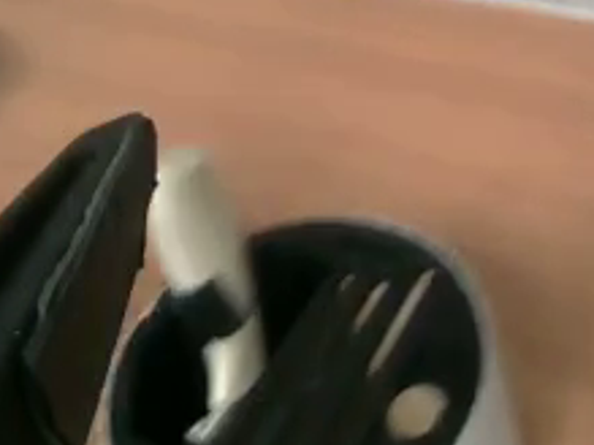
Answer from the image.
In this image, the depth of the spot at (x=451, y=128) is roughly 0.759 meters.
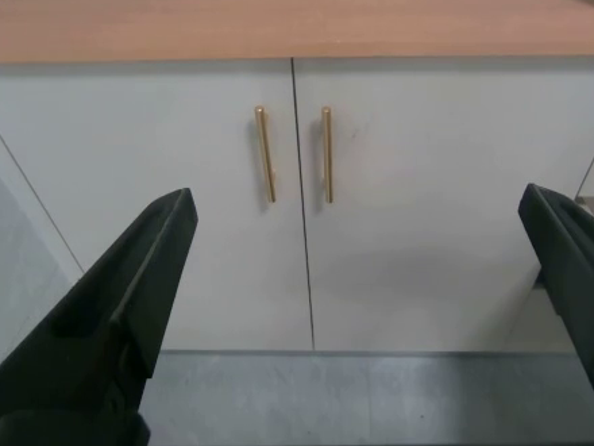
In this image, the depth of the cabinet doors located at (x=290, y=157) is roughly 0.614 meters.
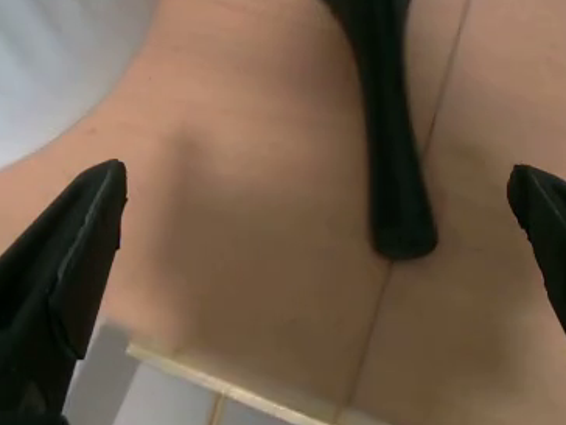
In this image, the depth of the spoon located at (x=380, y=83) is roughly 0.221 meters.
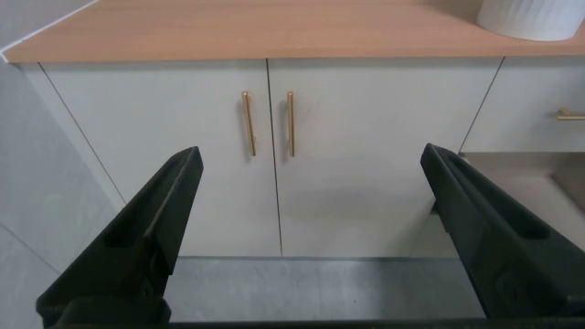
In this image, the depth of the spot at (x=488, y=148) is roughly 0.664 meters.
